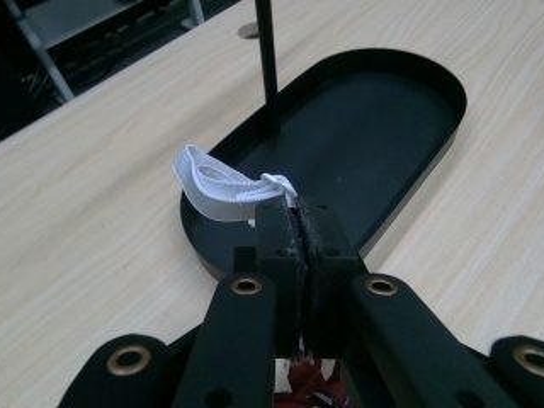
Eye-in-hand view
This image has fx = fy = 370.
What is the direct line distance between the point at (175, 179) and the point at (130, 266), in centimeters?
Around 9.4 centimeters
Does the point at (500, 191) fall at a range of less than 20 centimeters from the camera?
No
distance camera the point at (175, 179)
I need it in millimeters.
Around 347 millimeters
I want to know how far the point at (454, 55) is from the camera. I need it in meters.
Around 0.427 meters
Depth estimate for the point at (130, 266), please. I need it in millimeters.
Around 292 millimeters
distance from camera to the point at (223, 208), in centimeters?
Around 14.1 centimeters
